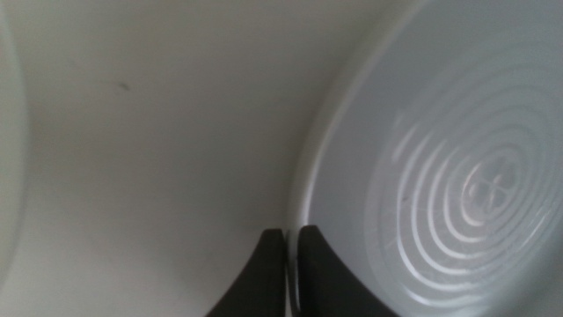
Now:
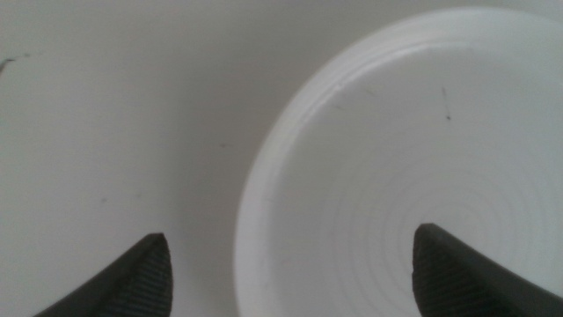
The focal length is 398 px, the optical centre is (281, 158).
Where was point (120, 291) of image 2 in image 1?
on the gripper
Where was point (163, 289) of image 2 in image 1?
on the gripper
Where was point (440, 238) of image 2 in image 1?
on the gripper
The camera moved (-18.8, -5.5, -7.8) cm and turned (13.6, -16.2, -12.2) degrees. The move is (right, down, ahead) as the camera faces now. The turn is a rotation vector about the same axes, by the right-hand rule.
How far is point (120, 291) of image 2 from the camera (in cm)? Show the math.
Same point in image 1: it moves with the camera, so can't triangulate
Estimated depth ≈ 8.8 cm
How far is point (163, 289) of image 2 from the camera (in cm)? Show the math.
Same point in image 1: it moves with the camera, so can't triangulate
Estimated depth ≈ 11.2 cm
